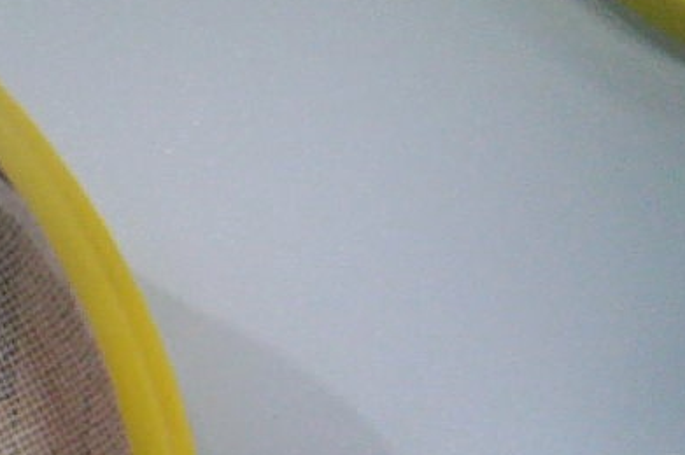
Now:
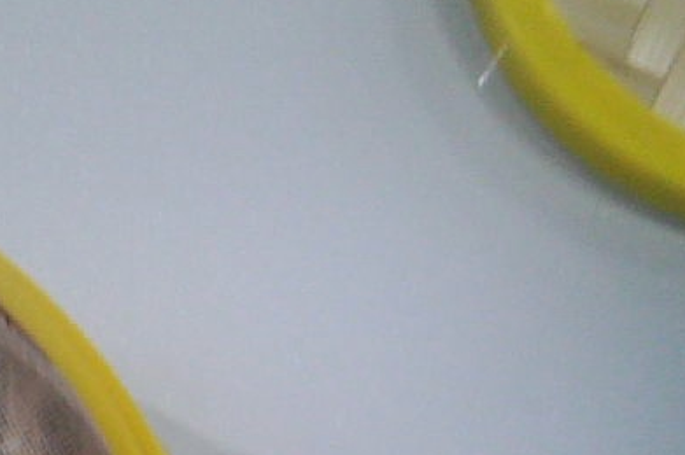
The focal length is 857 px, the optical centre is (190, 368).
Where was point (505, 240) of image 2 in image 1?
[497, 102]
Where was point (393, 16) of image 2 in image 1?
out of view
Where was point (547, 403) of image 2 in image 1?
[529, 282]
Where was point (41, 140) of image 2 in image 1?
out of view
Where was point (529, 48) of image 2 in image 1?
out of view
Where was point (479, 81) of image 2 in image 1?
out of view
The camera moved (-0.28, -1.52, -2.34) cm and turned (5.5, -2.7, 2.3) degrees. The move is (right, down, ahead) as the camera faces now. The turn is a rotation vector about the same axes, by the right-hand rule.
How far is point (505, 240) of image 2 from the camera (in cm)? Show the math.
Same point in image 1: (497, 102)
Lens distortion: small
Without the rotation = (497, 102) rotated by (-5.5, 2.7, -2.3) degrees = (526, 173)
Disparity in y = 173 - 240 = -67 px
Pixels from centre = 173 - 368 = -195 px
Depth = (focal length * move down - pixels from centre * move ahead) / disparity = (857 * (-1.52) - (-195) * (-2.34)) / (-67) = (-1302.64 - 456.3) / (-67) = -1758.94 / (-67) = 26.3 cm
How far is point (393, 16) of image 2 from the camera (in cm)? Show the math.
Same point in image 1: out of view, so can't triangulate
Depth ≈ 28.7 cm
